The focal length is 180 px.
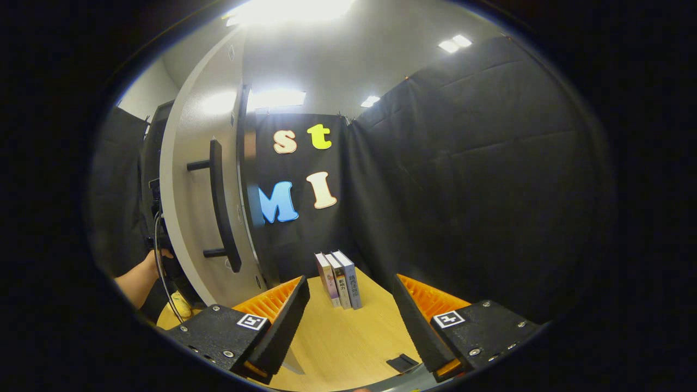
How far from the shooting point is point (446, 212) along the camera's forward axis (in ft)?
2.09

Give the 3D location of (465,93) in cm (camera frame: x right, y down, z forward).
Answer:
(45.4, -47.2, 44.0)

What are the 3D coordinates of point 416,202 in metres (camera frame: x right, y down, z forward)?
(0.318, 0.014, 0.788)

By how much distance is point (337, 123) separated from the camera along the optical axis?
4.430 ft

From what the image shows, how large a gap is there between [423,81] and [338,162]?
33.94 inches

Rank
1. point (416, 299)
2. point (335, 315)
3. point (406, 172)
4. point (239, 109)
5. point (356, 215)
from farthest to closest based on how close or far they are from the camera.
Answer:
1. point (356, 215)
2. point (406, 172)
3. point (335, 315)
4. point (239, 109)
5. point (416, 299)

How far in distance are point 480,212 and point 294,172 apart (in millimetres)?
1058

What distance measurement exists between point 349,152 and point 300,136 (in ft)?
1.31

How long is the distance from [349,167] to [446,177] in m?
0.73

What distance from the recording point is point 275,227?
3.170ft

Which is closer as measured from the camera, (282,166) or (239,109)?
(239,109)

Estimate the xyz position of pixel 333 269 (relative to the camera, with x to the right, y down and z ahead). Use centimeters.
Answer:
(-5.1, 24.8, 50.1)

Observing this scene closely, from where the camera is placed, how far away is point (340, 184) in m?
1.21

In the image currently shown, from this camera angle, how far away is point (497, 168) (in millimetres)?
418

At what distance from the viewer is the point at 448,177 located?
2.012 feet

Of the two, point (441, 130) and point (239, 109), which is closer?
point (239, 109)

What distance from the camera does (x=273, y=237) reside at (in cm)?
94.4

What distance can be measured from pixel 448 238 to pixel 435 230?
8.1cm

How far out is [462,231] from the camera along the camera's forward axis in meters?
0.57

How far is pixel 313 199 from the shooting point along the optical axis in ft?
3.64

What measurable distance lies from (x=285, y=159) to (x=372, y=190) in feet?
2.06

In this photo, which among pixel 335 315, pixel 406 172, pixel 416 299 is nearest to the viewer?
pixel 416 299

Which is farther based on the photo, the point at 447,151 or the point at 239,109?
the point at 447,151
